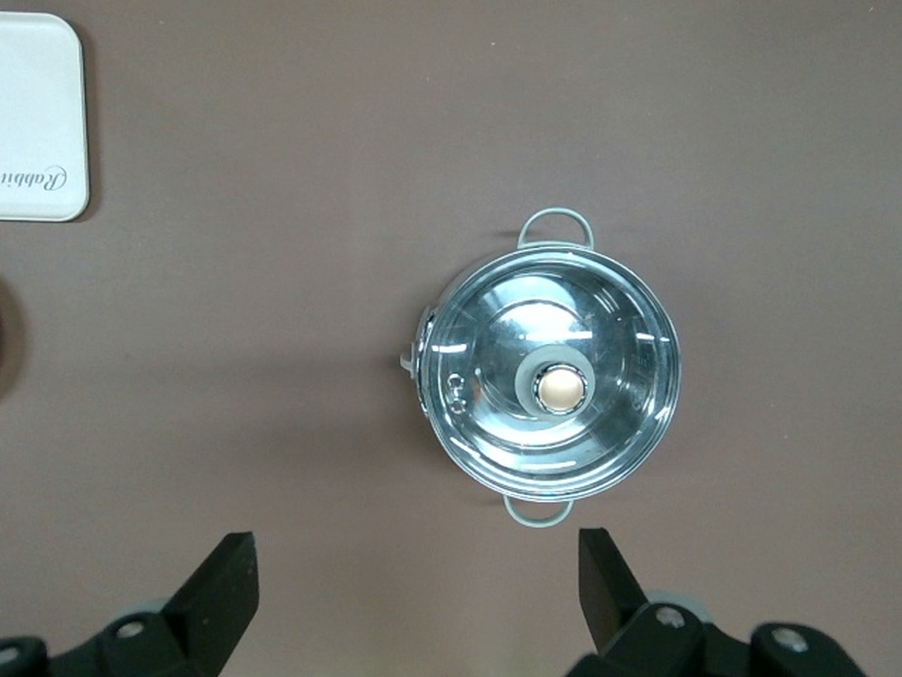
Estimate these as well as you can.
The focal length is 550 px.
Input: Give your best guess for how wide the pot near [557, 370] is.
Output: Approximately 9.4 inches.
Input: How much distance separates the camera from the tray near [35, 119]?
Output: Approximately 23.8 inches.
Input: What's the depth of the pot near [557, 370] in this frame?
Output: Approximately 18.2 inches.
